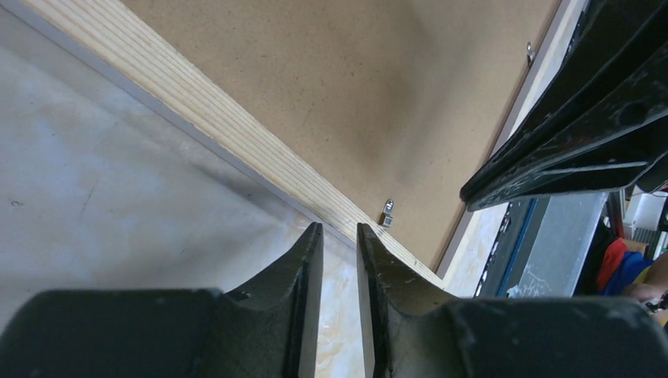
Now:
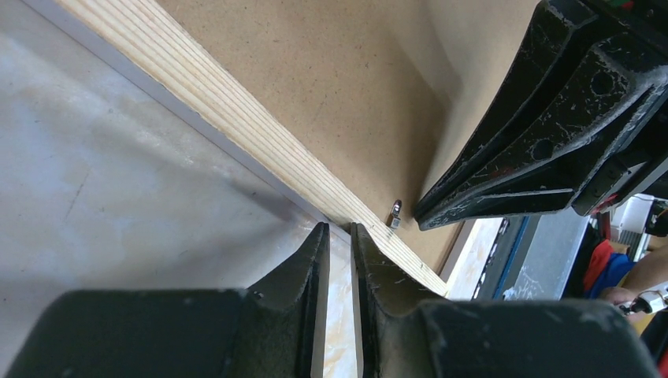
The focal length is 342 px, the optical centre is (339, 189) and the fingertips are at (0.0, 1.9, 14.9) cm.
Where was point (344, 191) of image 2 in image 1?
[334, 192]
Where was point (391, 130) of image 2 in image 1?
[379, 132]
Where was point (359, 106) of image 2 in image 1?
[346, 112]
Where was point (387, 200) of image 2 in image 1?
[378, 199]
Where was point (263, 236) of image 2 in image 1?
[259, 234]
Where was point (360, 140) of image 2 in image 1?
[349, 143]
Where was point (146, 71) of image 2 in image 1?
[144, 89]
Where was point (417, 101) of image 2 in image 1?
[405, 104]
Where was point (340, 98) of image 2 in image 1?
[327, 104]
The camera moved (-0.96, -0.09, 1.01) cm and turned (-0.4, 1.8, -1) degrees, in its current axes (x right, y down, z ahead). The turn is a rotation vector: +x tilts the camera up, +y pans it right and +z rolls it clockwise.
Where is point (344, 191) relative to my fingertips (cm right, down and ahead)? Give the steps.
Same point in image 1: (334, 192)
Lens distortion: small
Corrected for the turn = (334, 192) rotated by (0.4, -1.8, 1) degrees = (323, 189)
Parallax in x = 323 − 344 = -21 px
Pixels from centre = 323 − 339 = -16 px
Depth = (focal length × move right − pixels from centre × move ahead) / parallax = (342 × (-0.96) − (-16) × 1.01) / (-21) = (-328.32 − (-16.16)) / (-21) = -312.16 / (-21) = 14.9 cm
Right of the camera = (x − centre x) × depth / focal length = (344 − 339) × 14.9 / 342 = 0.2 cm
Down from the camera = (y − centre y) × depth / focal length = (191 − 189) × 14.9 / 342 = 0.1 cm
Offset = (right, down, depth) − fingertips = (0.2, 0.1, 14.9) − (0.0, 1.9, 14.9) = (0.2, -1.8, 0.0) cm
Would closing now pinch that exact spot? maybe
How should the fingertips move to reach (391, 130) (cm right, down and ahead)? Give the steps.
Same point in image 1: (379, 132)
Lens distortion: small
Corrected for the turn = (379, 132) rotated by (0.4, -1.8, 1) degrees = (369, 130)
Parallax in x = 369 − 391 = -22 px
Pixels from centre = 369 − 339 = 30 px
Depth = (focal length × move right − pixels from centre × move ahead) / parallax = (342 × (-0.96) − 30 × 1.01) / (-22) = (-328.32 − 30.3) / (-22) = -358.62 / (-22) = 16.3 cm
Right of the camera = (x − centre x) × depth / focal length = (391 − 339) × 16.3 / 342 = 2.5 cm
Down from the camera = (y − centre y) × depth / focal length = (130 − 189) × 16.3 / 342 = -2.8 cm
Offset = (right, down, depth) − fingertips = (2.5, -2.8, 16.3) − (0.0, 1.9, 14.9) = (2.5, -4.7, 1.4) cm
Would closing now pinch that exact spot? no
